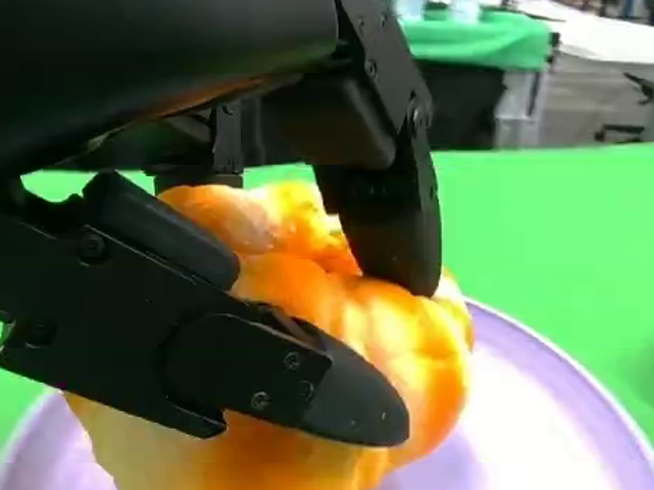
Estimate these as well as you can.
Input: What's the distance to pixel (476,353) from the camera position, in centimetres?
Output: 23.6 cm
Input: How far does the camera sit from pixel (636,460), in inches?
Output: 7.0 in
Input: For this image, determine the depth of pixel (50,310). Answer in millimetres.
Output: 79 mm
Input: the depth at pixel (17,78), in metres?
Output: 0.057 m
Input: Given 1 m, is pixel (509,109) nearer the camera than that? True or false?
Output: true
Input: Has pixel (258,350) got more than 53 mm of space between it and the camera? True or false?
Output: true
